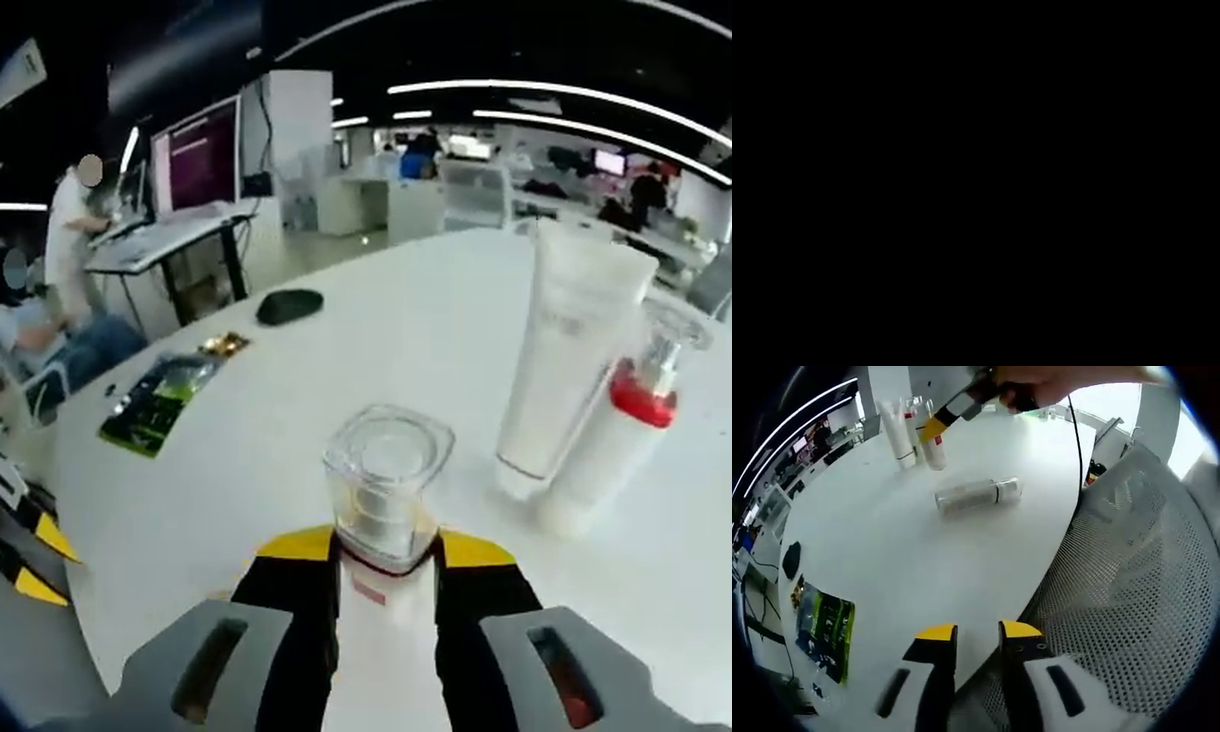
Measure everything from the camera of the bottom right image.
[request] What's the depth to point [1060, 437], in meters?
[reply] 0.475 m.
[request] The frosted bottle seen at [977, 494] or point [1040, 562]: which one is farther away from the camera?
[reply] The frosted bottle seen at [977, 494].
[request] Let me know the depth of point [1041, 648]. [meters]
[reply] 0.066 m.
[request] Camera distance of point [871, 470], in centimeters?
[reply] 34.4 cm.
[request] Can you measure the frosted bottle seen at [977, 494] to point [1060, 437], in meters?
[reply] 0.572 m.
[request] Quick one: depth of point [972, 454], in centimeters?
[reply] 33.9 cm.
